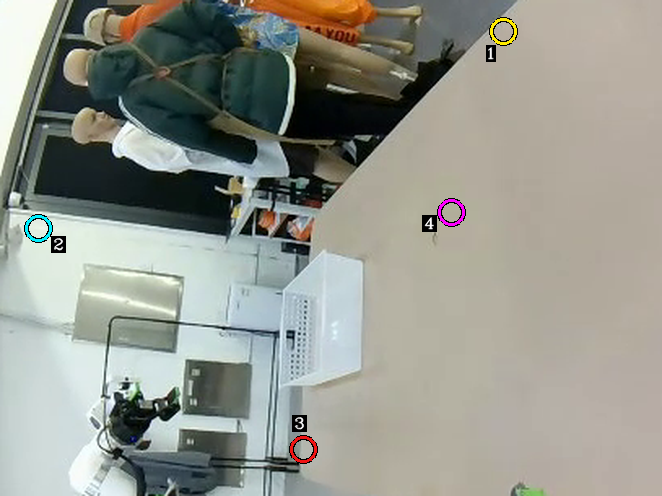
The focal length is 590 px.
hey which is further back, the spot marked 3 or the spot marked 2 The spot marked 2 is deeper.
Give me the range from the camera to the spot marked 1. Close to 26.8 in.
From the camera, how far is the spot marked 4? Roughly 29.5 in.
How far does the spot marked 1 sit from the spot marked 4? ~9.5 in
